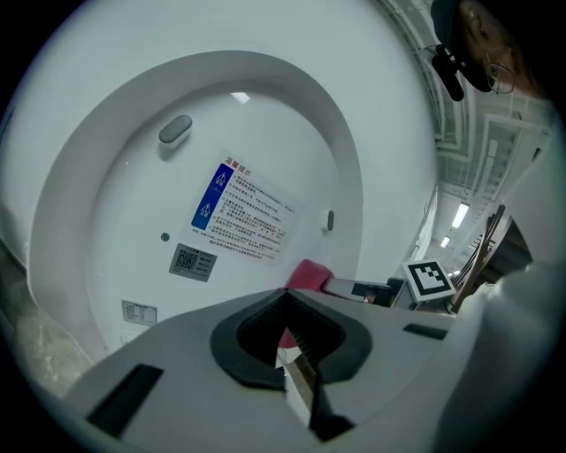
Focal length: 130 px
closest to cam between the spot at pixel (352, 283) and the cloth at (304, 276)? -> The spot at pixel (352, 283)
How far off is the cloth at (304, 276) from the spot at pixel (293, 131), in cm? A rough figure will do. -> 24 centimeters
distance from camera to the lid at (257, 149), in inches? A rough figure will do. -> 6 inches
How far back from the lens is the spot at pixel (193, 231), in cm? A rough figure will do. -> 14 centimeters
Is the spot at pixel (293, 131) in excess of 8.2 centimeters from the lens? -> Yes
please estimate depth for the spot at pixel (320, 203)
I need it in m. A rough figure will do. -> 0.24 meters
